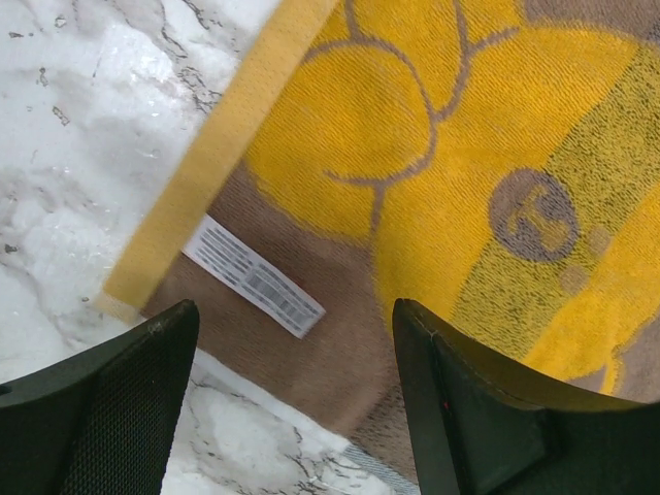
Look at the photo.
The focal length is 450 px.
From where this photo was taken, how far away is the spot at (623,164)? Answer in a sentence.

From the lens, the spot at (623,164) is about 18.8 cm away.

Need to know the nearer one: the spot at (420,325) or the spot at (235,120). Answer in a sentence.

Of the spot at (420,325) and the spot at (235,120), the shallower in depth is the spot at (420,325).

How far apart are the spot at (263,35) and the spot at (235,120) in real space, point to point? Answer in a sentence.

The segment joining the spot at (263,35) and the spot at (235,120) has a length of 3.0 cm.

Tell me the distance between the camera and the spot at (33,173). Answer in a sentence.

Measured from the camera, the spot at (33,173) is 14.3 cm away.

